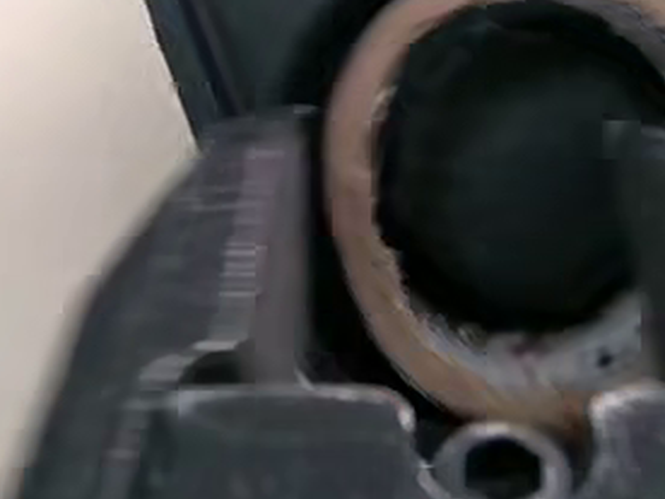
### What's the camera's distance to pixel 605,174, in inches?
approx. 4.2 inches

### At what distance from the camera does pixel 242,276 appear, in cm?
approx. 6.8 centimetres

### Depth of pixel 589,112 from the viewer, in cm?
approx. 11.0 centimetres

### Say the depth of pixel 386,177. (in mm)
approx. 112 millimetres

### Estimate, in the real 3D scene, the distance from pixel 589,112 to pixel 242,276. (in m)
approx. 0.059 metres

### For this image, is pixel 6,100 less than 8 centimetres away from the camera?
no

